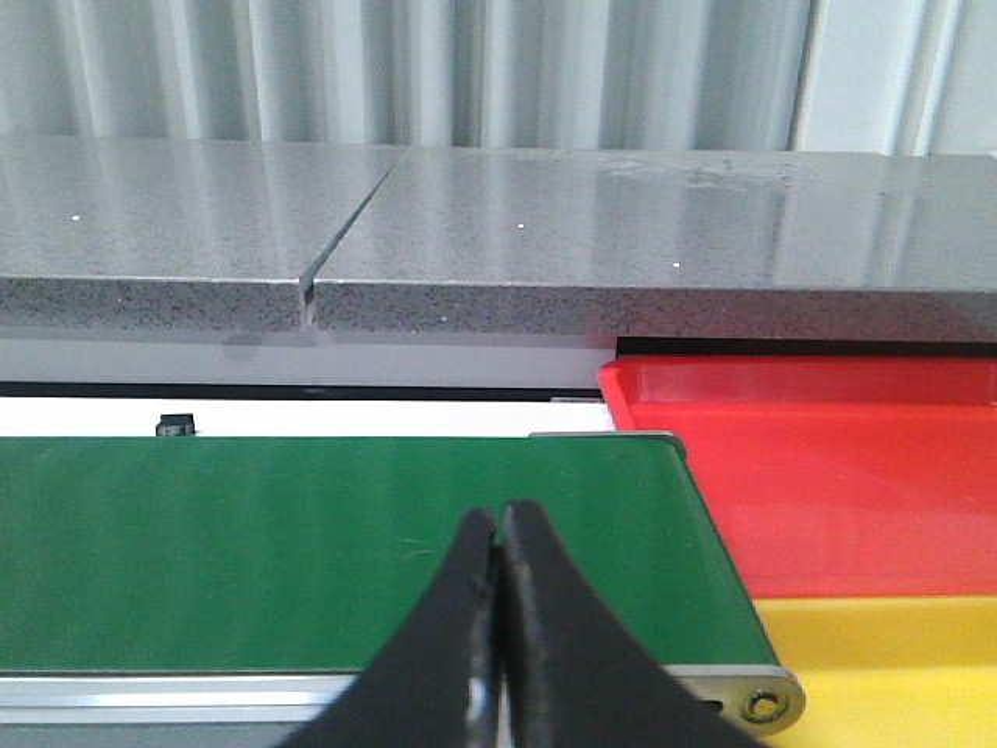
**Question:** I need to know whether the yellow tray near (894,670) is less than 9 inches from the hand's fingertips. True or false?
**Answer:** False.

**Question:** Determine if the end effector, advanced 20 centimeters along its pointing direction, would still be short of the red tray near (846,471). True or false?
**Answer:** True.

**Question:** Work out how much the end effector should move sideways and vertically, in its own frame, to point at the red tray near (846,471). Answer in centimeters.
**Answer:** 21.7 to the right, 16.3 down

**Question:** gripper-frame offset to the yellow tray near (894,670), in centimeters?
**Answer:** 16.6 to the right, 16.6 down, 15.6 forward

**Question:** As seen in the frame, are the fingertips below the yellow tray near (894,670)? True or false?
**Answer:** False.

